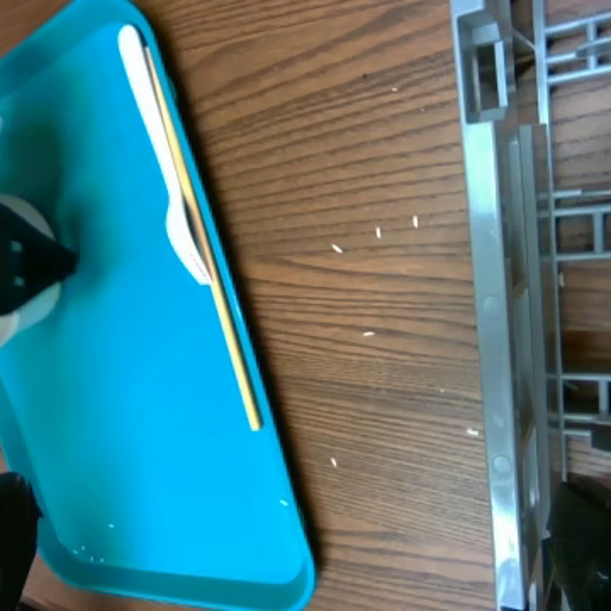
If a printed copy of the photo were rotated by 180 degrees once, where would the grey rack at (506, 36) be, right or left? Answer: left
Is the strip of image to the left of the teal tray at (173, 525) narrower than the strip to its right? Answer: yes
